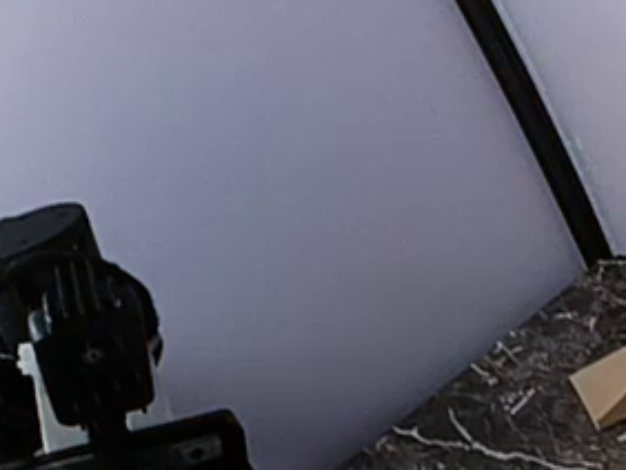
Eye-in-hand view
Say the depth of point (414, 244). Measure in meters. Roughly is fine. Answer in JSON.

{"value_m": 0.89}

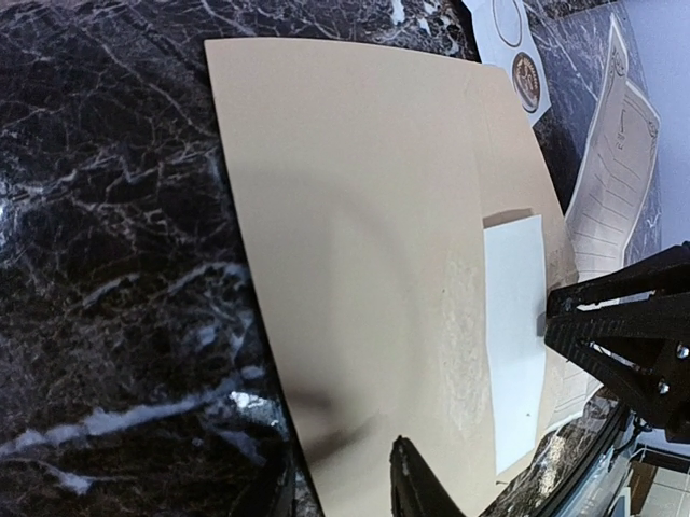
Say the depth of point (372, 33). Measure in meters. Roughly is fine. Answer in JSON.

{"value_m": 0.10}

